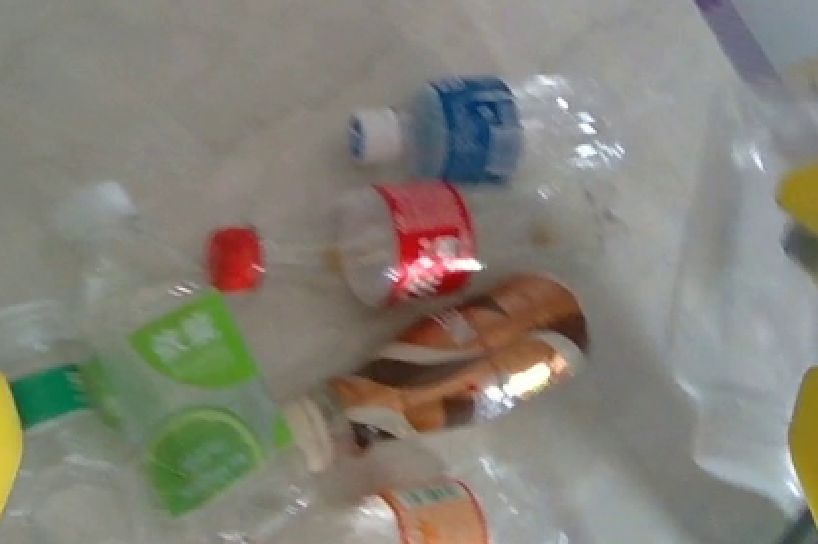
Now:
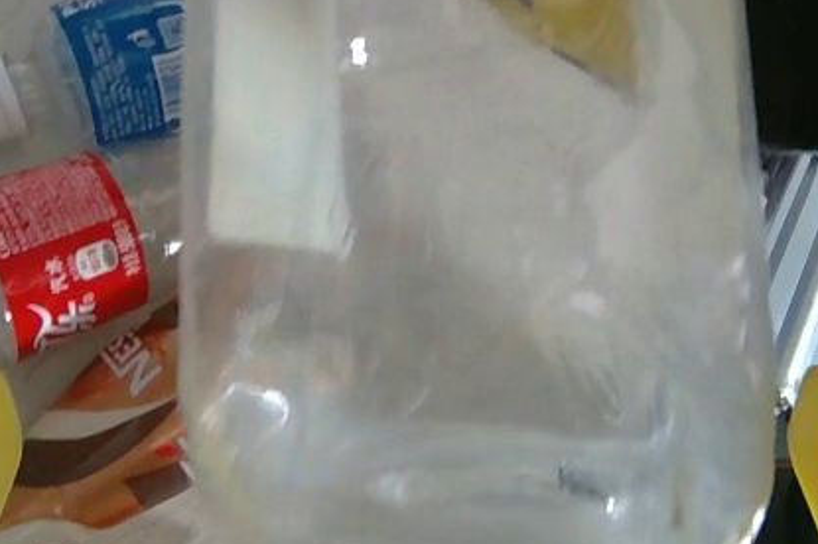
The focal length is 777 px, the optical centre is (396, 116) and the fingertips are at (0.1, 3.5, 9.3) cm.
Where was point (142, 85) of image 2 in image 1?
[481, 144]
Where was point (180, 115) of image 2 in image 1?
[502, 172]
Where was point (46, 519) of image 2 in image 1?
[389, 409]
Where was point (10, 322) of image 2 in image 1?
[392, 274]
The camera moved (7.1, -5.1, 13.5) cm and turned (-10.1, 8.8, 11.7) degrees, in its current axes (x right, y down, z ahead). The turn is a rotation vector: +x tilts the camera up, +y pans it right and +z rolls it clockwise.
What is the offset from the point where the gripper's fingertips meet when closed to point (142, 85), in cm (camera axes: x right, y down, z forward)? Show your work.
Match in image 1: (481, 144)
Lens distortion: small
Without the rotation = (481, 144) rotated by (10.1, -8.8, -11.7) degrees = (352, 1)
Parallax in x = 352 - 142 = 210 px
Pixels from centre = 352 - 396 = -44 px
Depth = (focal length · move right - pixels from centre · move ahead) / parallax = (777 · 7.1 - (-44) · 13.5) / 210 = (5516.7 - (-594)) / 210 = 6110.7 / 210 = 29.1 cm
Right of the camera = (x - centre x) · depth / focal length = (142 - 396) · 29.1 / 777 = -9.5 cm
Down from the camera = (y - centre y) · depth / focal length = (85 - 116) · 29.1 / 777 = -1.2 cm
Offset = (right, down, depth) - fingertips = (-9.5, -1.2, 29.1) - (0.1, 3.5, 9.3) = (-9.6, -4.7, 19.8) cm
Between the fingers? no
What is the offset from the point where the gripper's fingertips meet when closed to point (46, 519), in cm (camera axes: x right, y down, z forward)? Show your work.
Match in image 1: (389, 409)
Lens distortion: small
Without the rotation = (389, 409) rotated by (10.1, -8.8, -11.7) degrees = (316, 271)
Parallax in x = 316 - 46 = 270 px
Pixels from centre = 316 - 396 = -80 px
Depth = (focal length · move right - pixels from centre · move ahead) / parallax = (777 · 7.1 - (-80) · 13.5) / 270 = (5516.7 - (-1080)) / 270 = 6596.7 / 270 = 24.4 cm
Right of the camera ≈ -11.2 cm
Down from the camera ≈ 12.8 cm
Offset = (right, down, depth) - fingertips = (-11.2, 12.8, 24.4) - (0.1, 3.5, 9.3) = (-11.3, 9.3, 15.1) cm
Between the fingers? no
